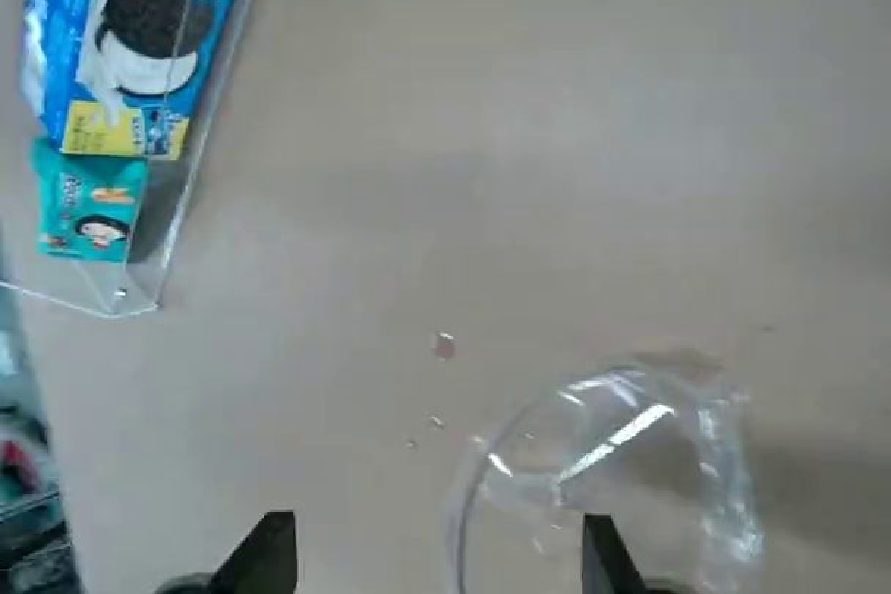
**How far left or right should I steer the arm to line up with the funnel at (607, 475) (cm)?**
My estimate is 6.3 cm right.

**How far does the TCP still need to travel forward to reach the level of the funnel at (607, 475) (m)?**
0.079 m ahead.

